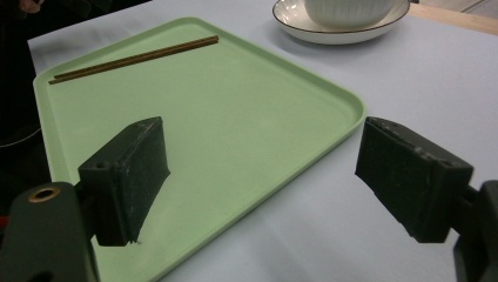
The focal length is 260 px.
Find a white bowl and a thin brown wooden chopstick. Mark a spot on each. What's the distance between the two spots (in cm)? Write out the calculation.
White bowl: at (348, 14), depth ≈ 31.7 cm
Thin brown wooden chopstick: at (138, 59), depth ≈ 37.4 cm
Offset in the image plane ≈ 28.9 cm
Depth offset = 37.4 - 31.7 = 5.7 cm
Straight-line distance = sqrt(offset in the image plane^2 + depth offset^2) = sqrt(28.9^2 + 5.7^2) = 29.5 cm
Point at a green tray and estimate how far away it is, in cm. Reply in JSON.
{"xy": [258, 116], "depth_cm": 25.9}
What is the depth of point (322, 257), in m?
0.16
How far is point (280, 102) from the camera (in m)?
0.27
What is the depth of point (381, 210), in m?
0.18
